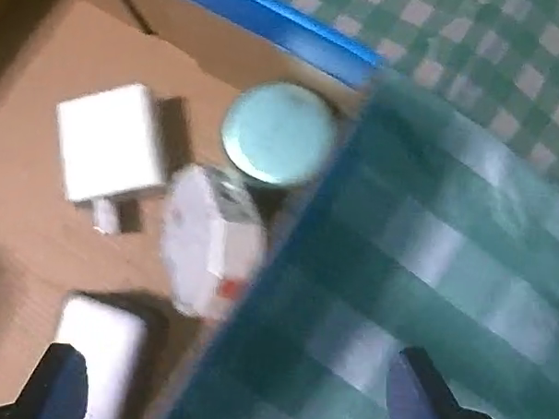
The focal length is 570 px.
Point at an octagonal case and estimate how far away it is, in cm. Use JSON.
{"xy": [208, 245], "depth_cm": 21.4}
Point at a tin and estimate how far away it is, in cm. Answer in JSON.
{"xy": [279, 134], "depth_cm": 21.3}
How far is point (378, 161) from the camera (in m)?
0.270
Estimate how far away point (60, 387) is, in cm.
9.8
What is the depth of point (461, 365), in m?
0.251
